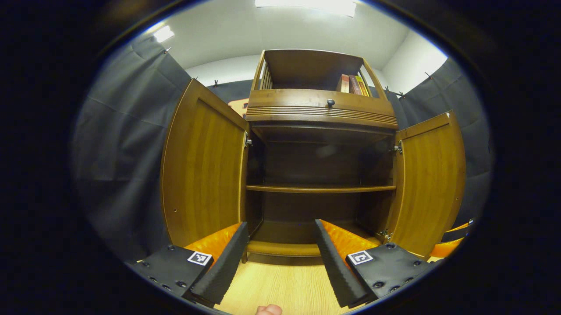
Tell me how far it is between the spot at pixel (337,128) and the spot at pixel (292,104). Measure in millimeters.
~148 millimeters
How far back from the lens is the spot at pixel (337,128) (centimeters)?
~36.7 centimeters
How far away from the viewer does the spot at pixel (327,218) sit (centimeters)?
~69.2 centimeters
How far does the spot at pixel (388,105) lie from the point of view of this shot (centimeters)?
~34.1 centimeters
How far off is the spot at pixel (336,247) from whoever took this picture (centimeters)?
~8.8 centimeters
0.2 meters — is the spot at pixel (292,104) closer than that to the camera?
No
